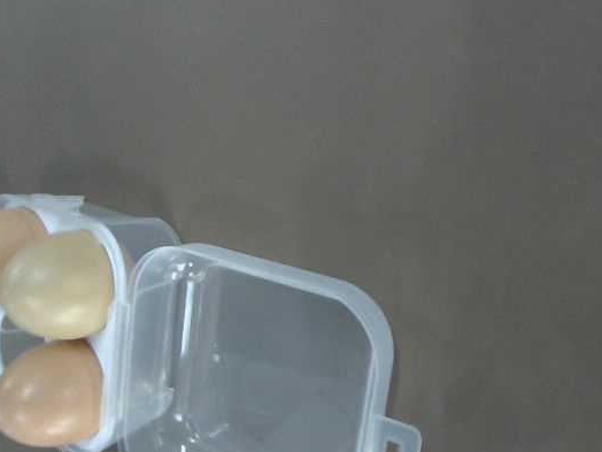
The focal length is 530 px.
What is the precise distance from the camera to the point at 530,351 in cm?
15.8

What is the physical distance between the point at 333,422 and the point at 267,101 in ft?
0.401

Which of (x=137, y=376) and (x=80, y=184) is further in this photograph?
(x=80, y=184)

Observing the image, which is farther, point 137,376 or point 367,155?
point 137,376

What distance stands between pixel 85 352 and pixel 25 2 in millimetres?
191

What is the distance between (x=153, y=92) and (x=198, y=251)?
7.7 centimetres

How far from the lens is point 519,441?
162 millimetres

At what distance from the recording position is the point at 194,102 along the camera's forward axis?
22.3 cm

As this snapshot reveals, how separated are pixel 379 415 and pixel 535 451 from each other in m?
0.050

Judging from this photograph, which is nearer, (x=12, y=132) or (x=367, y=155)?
(x=367, y=155)

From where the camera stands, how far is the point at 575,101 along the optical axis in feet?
0.472

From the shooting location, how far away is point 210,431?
0.752 feet

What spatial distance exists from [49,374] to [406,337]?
0.138m

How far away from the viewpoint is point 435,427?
0.579 ft

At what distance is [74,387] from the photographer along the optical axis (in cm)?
21.2

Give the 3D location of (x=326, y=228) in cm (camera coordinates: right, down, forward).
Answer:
(0.9, 0.1, 19.3)

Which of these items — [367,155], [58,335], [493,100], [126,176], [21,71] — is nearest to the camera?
[493,100]

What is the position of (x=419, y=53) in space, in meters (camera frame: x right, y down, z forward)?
(0.038, -0.055, 0.167)

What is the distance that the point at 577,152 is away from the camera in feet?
0.476

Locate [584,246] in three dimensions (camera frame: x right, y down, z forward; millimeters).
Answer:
(80, 6, 147)

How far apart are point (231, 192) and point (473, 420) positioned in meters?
0.122

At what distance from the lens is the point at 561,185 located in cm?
14.8

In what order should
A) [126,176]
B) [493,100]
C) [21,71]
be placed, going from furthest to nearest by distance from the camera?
[21,71], [126,176], [493,100]
